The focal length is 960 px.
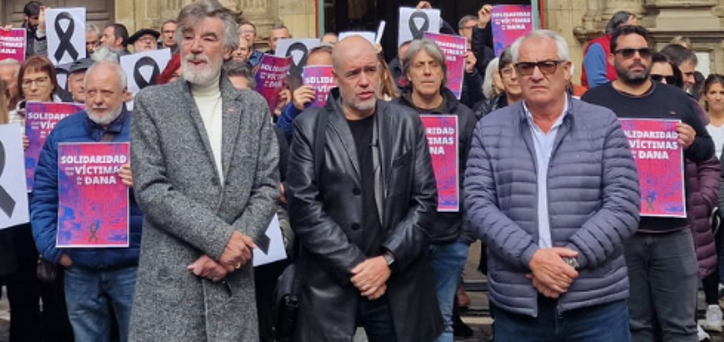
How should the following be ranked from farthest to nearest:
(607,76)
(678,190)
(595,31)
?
(595,31) > (607,76) > (678,190)

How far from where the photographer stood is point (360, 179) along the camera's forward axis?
4419 millimetres

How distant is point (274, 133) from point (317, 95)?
104 inches

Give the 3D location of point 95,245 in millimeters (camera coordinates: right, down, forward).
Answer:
(-1478, 408, 5334)

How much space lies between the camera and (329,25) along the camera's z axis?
816 inches

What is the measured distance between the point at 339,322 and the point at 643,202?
7.04ft

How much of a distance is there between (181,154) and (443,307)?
2779 millimetres

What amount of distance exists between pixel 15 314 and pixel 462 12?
16.5 m

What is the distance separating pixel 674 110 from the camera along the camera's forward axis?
236 inches

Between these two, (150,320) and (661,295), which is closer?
(150,320)

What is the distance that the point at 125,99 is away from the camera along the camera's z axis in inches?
228

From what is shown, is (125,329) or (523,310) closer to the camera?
(523,310)

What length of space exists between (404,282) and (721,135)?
169 inches

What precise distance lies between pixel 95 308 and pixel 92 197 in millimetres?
705

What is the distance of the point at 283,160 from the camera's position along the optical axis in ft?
16.9

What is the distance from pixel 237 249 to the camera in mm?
4056

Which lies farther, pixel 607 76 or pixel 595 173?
pixel 607 76

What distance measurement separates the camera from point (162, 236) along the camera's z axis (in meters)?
4.22

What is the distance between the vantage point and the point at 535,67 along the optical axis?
4258 millimetres

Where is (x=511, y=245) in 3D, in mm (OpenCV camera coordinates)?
(651, 321, 4195)

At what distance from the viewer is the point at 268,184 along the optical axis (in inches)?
171

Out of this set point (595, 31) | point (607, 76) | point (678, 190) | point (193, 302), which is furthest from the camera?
point (595, 31)

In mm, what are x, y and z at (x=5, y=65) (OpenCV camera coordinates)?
(-2768, -817, 7408)
